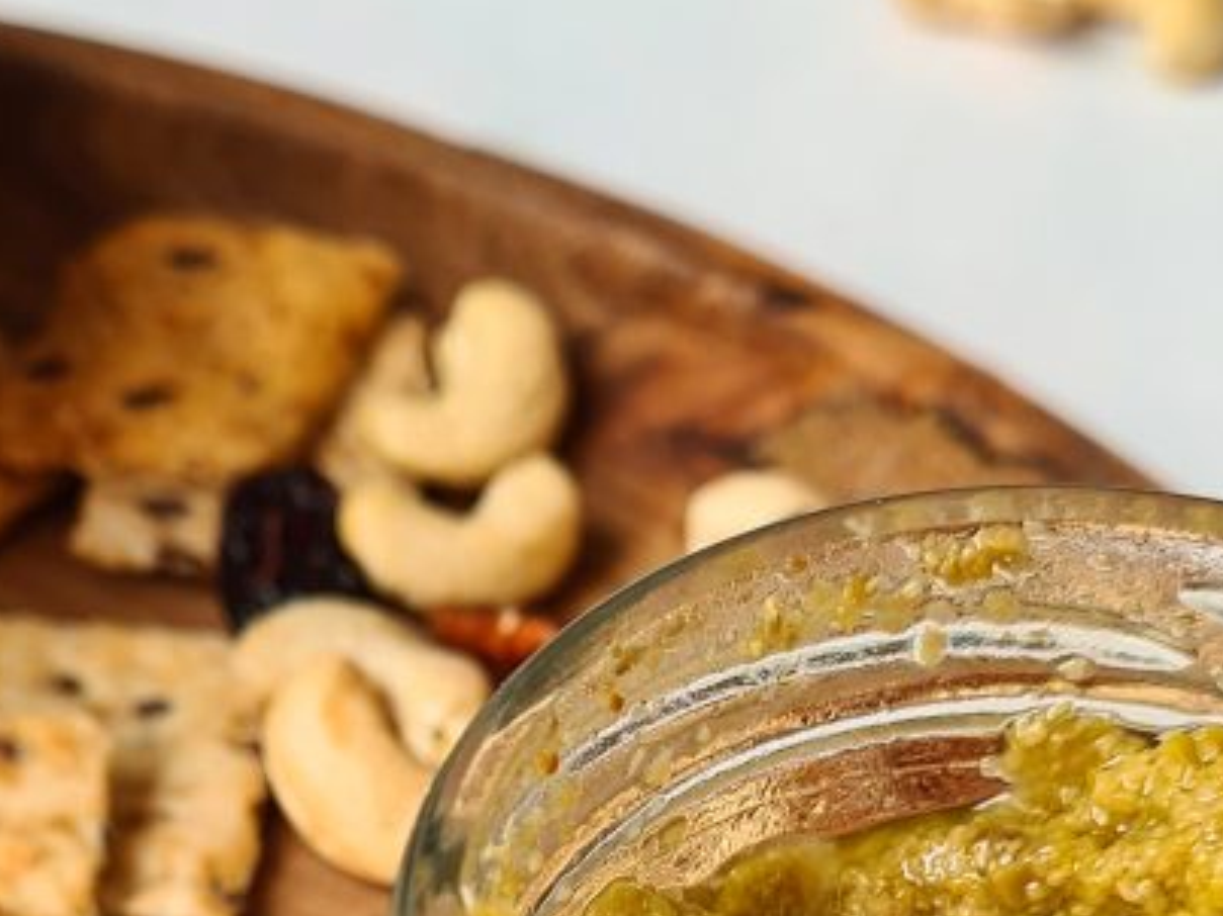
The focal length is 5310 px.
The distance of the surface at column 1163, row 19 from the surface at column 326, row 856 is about 14cm.
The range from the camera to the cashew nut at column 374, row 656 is 37cm.
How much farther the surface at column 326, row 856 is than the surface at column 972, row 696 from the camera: 7cm.
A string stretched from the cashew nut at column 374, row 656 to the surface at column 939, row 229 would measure 10cm.
